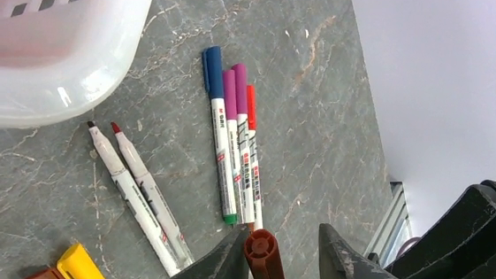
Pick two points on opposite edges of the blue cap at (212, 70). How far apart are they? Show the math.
Actual span ≈ 3.9 cm
Edge pixels: (211, 47), (214, 97)
Span in pixels = √((214 - 211)² + (97 - 47)²) = 50 px
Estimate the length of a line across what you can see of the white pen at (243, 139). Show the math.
Actual span ≈ 13.3 cm
Edge pixels: (239, 64), (248, 223)
Span in pixels = √((248 - 239)² + (223 - 64)²) = 159 px
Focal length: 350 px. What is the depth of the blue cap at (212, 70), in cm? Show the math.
Depth = focal length × actual span / span in pixels = 350 × 3.9 / 50 = 27.3 cm
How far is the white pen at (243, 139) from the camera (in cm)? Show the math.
Depth = focal length × actual span / span in pixels = 350 × 13.3 / 159 = 29.3 cm
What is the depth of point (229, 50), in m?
0.30
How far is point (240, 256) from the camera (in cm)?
11.8
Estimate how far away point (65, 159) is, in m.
0.18
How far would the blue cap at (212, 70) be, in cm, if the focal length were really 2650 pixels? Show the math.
Depth = focal length × actual span / span in pixels = 2650 × 3.9 / 50 = 206.7 cm
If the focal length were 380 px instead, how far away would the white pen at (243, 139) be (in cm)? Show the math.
Depth = focal length × actual span / span in pixels = 380 × 13.3 / 159 = 31.8 cm
